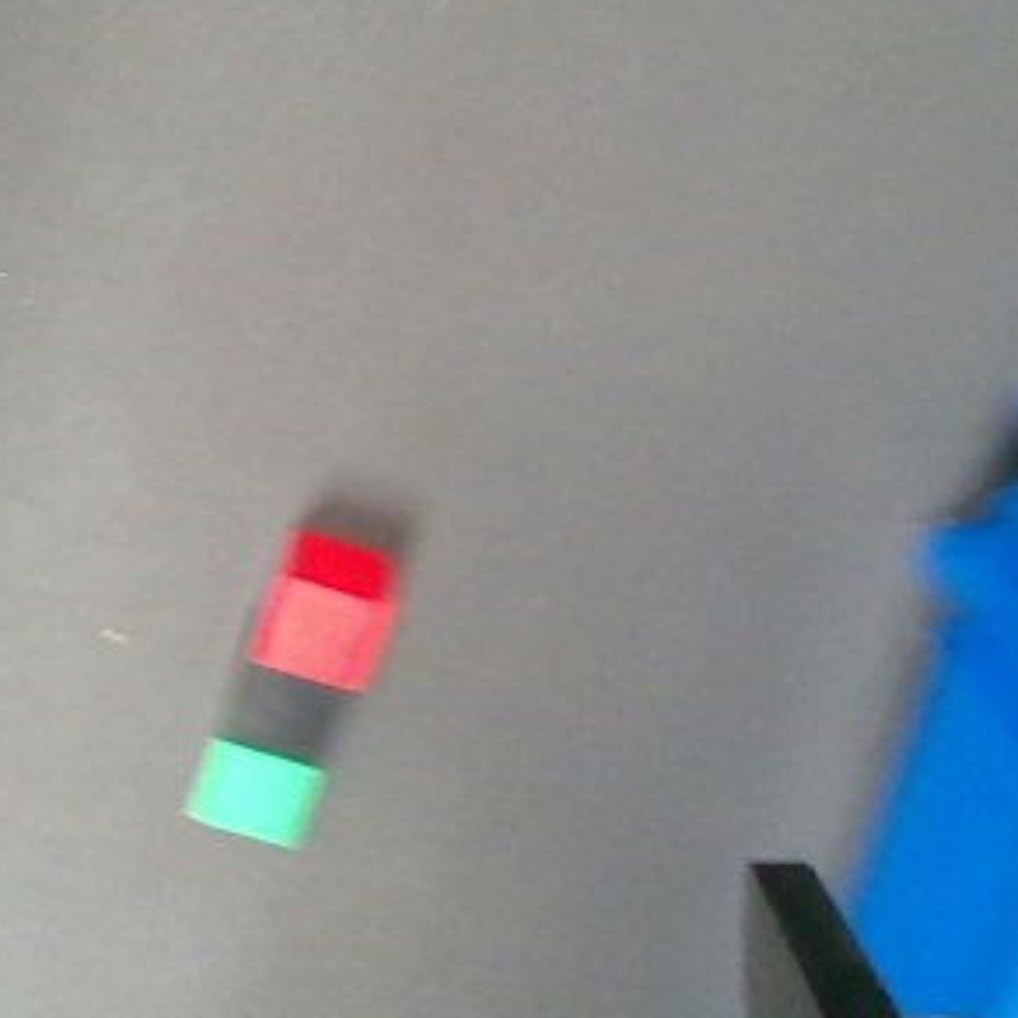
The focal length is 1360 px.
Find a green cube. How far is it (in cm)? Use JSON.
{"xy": [253, 795], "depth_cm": 49.5}
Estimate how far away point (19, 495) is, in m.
0.462
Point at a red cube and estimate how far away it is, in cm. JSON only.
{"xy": [334, 596], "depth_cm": 45.9}
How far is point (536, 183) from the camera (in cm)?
43.0
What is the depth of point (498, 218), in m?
0.433
